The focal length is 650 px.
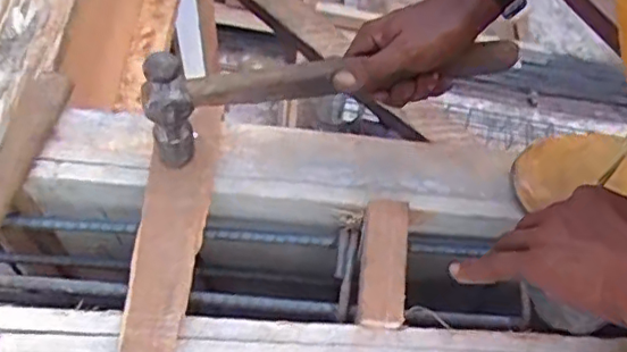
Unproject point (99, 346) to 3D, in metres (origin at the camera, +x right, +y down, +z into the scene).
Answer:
(-0.158, 0.126, 0.481)

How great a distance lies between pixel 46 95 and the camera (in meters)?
0.561

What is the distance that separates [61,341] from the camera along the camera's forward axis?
1.580 feet

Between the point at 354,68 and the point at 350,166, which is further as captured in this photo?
the point at 350,166

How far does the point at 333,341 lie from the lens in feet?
1.625

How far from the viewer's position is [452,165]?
575mm

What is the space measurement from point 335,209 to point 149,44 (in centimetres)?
63.7

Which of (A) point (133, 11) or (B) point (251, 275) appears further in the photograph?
(A) point (133, 11)

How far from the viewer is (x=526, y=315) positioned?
1.767 feet

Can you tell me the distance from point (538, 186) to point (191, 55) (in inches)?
63.61

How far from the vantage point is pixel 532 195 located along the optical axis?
54.0cm

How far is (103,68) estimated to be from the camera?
96.9 cm

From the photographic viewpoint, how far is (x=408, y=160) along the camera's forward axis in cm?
57.7

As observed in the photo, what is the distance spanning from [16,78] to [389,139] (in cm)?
33.4

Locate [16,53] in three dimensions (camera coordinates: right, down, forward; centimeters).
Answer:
(-26.9, -11.1, 59.0)

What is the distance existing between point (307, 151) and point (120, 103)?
539 millimetres

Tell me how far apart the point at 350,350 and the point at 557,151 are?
0.242 meters

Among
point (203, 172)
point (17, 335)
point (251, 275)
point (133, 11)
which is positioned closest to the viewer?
point (17, 335)

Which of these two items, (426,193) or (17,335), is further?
(426,193)

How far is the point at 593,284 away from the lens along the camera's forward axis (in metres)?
0.364

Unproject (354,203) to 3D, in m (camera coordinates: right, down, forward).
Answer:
(0.035, 0.024, 0.553)

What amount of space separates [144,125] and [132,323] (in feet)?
0.593

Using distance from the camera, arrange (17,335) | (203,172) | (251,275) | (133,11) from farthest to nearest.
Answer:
(133,11)
(251,275)
(203,172)
(17,335)
